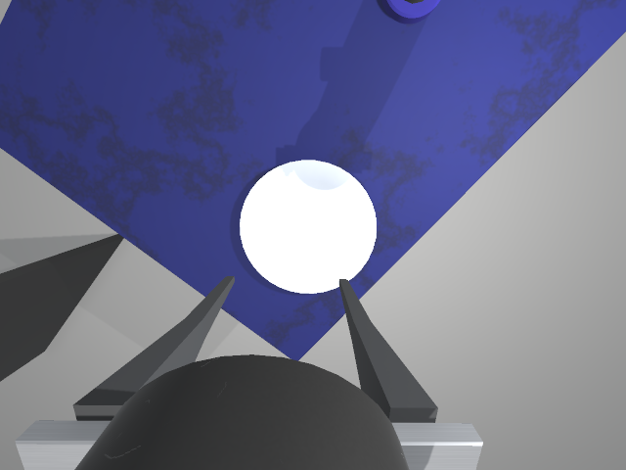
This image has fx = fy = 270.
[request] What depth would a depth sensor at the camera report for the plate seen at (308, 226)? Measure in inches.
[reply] Maybe 18.9 in.
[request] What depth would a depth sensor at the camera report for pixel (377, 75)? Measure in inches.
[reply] Maybe 16.7 in.
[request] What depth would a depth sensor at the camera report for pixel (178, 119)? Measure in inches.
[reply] Maybe 17.4 in.
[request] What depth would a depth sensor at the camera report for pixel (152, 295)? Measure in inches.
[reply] Maybe 55.8 in.
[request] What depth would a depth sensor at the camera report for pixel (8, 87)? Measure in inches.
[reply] Maybe 17.0 in.
